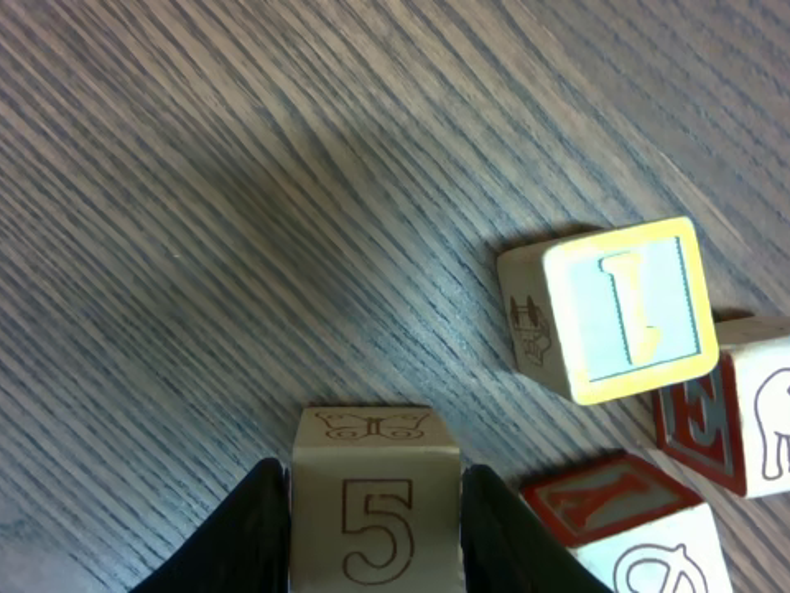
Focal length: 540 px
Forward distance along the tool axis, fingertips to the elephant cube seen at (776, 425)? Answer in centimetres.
0.9 centimetres
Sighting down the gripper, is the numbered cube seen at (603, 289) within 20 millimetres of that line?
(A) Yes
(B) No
B
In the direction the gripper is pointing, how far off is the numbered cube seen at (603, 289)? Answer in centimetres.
1.7 centimetres
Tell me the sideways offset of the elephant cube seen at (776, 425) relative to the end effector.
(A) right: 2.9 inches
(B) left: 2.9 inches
A
